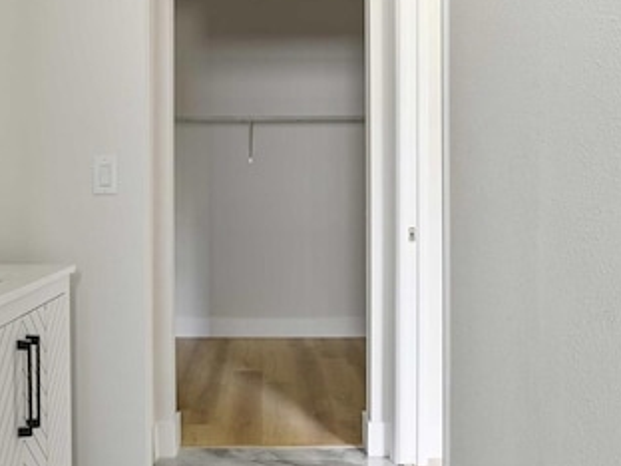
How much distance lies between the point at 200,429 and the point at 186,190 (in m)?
2.03

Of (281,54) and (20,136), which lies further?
(281,54)

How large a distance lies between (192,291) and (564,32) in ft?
12.9

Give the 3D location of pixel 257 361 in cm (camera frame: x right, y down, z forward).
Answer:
(-33, 77, 428)

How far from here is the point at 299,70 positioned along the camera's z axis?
474cm

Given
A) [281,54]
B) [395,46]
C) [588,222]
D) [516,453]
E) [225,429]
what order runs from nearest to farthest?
[588,222], [516,453], [395,46], [225,429], [281,54]

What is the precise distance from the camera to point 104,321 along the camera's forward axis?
6.91 feet

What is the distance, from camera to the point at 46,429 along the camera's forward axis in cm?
177

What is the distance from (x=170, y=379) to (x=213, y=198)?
2.15 meters

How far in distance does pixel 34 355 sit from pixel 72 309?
0.43 meters

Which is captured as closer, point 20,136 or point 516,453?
point 516,453

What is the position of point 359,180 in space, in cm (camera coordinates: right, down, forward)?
(33, -36, 484)

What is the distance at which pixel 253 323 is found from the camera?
487 centimetres

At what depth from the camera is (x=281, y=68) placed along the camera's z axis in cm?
474

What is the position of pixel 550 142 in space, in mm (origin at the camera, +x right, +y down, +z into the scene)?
(419, -161, 1266)

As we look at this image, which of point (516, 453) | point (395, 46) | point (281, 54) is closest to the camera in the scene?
point (516, 453)

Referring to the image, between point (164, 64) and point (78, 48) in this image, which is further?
point (164, 64)

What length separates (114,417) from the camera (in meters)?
2.12

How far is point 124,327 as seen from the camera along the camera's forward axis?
6.93 ft

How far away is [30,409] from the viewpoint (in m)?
1.63

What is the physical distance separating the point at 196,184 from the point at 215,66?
2.65 feet

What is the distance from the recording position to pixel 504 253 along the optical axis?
153 cm

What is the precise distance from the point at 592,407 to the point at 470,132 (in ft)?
2.66
